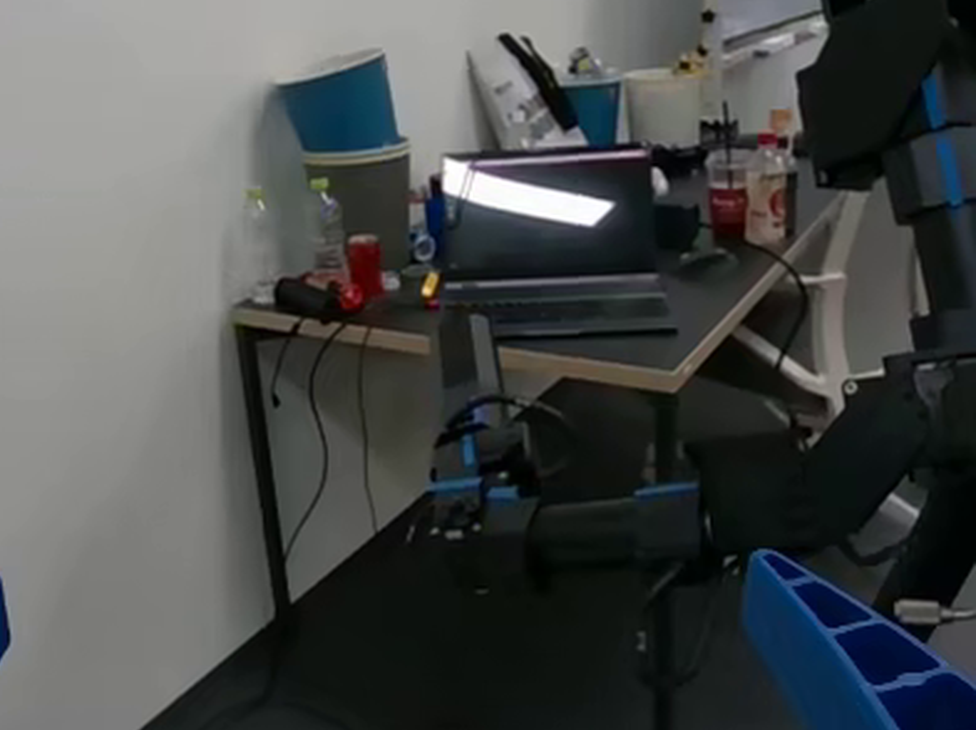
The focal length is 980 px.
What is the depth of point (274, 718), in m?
1.759
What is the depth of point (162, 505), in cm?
164.5
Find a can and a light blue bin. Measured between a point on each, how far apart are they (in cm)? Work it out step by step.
Can: pixel (366, 261), depth ≈ 165.3 cm
Light blue bin: pixel (343, 100), depth ≈ 169.7 cm
Difference in the image plane ≈ 28.5 cm
Depth difference = 169.7 − 165.3 = 4.4 cm
Distance = √(difference in the image plane² + depth difference²) = √(28.5² + 4.4²) = 28.8 cm
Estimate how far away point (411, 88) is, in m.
2.096
